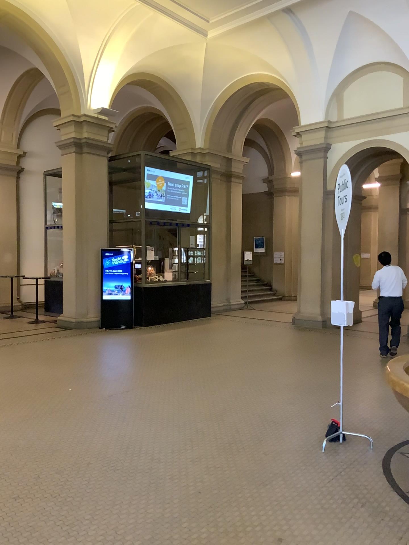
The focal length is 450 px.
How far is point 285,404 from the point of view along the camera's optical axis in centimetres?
488

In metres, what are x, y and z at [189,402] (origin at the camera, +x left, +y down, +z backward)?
(0.15, 1.50, -4.99)

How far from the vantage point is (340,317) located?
3.95 metres

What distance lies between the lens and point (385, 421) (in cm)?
446

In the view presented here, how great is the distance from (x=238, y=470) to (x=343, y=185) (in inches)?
103

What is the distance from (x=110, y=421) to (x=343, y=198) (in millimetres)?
3082

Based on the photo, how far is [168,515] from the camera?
288 centimetres

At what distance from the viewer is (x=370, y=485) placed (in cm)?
327

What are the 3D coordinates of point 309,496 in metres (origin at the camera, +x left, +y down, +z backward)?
(-0.72, 1.58, -3.12)

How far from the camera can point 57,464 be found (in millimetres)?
3555

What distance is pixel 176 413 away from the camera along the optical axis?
4.68m

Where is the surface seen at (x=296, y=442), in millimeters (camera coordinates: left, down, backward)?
(-807, 1539, -3955)

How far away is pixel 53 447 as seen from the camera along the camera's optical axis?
3.85m

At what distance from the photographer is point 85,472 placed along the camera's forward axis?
3.43 m
